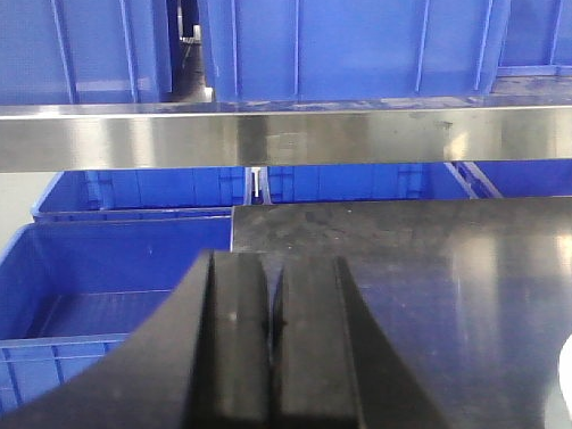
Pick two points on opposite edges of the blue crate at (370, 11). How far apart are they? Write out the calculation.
True span ≈ 32.4 cm
Opposite edges: (200, 14), (508, 10)
Span in the image = √((508 - 200)² + (14 - 10)²) = 308 px
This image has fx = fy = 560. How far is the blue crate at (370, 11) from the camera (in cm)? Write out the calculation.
Distance from the camera = focal length × true span / span in the image = 560 × 32.4 / 308 = 58.9 cm
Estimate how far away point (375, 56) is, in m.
0.610
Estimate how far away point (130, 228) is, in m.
1.084
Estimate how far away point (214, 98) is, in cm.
63.3
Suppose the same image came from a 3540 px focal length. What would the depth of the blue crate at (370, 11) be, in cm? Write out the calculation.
Distance from the camera = focal length × true span / span in the image = 3540 × 32.4 / 308 = 372.4 cm
